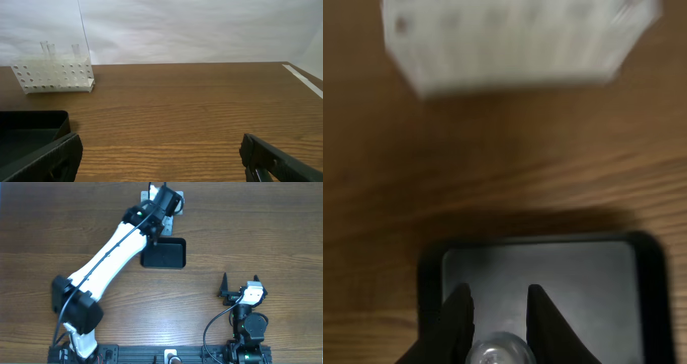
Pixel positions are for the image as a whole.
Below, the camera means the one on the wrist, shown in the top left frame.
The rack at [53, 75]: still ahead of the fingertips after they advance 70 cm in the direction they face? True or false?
False.
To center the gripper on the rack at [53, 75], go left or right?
Left.
